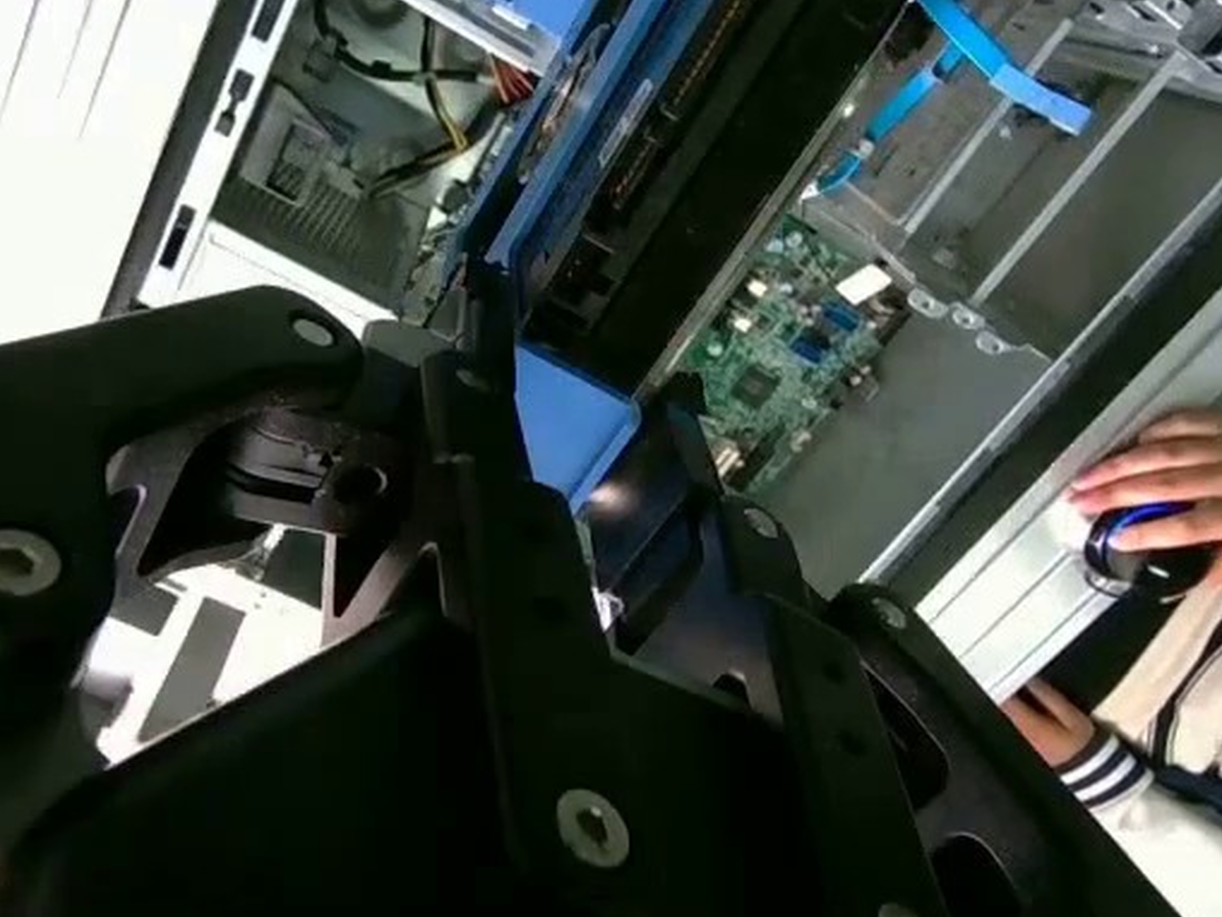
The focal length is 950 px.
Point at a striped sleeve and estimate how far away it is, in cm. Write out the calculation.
Location: (1103, 774)
Opposite edges: (1084, 749), (1124, 797)
Apparent size = √((1124 - 1084)² + (797 - 749)²) = 62 px
Physical size ≈ 5.2 cm
Distance from the camera = focal length · physical size / apparent size = 950 · 5.2 / 62 = 79.7 cm
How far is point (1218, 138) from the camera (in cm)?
35.1
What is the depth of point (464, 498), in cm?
9.2
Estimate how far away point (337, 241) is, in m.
0.404
